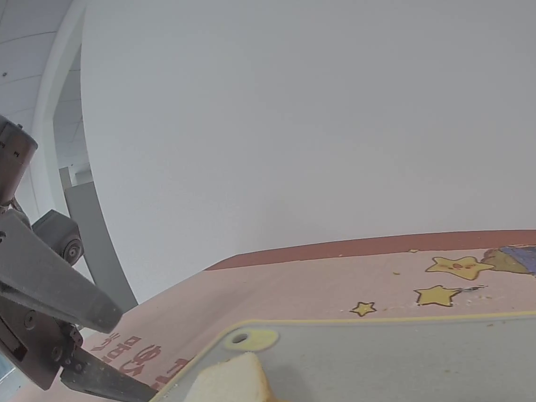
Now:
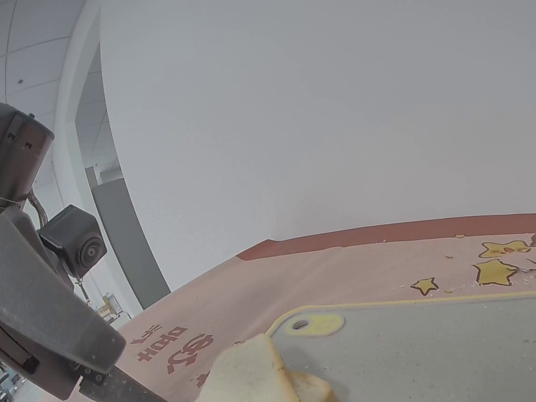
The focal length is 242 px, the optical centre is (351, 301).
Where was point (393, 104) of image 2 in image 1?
[357, 118]
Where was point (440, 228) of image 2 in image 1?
[397, 243]
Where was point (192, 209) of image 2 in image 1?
[162, 215]
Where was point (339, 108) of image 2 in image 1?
[306, 121]
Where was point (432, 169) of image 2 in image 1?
[394, 184]
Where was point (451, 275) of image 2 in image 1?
[393, 294]
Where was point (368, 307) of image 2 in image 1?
[304, 325]
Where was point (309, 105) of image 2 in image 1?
[277, 117]
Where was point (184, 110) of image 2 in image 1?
[159, 115]
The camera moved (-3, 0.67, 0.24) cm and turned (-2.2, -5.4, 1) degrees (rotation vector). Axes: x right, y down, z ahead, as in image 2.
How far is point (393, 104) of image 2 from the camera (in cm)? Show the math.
In image 1: (357, 118)
Lens distortion: too large to triangulate
Depth by eye: about 31.0 cm
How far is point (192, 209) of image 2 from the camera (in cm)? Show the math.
In image 1: (162, 215)
Lens distortion: too large to triangulate
Depth by eye: about 62.3 cm
